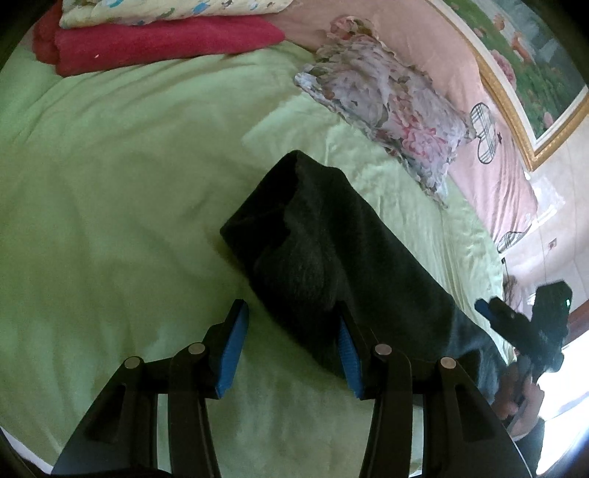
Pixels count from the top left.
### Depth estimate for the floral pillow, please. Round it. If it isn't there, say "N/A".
37 cm, roughly.

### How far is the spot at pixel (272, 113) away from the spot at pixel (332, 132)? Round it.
roughly 11 cm

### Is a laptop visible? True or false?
False.

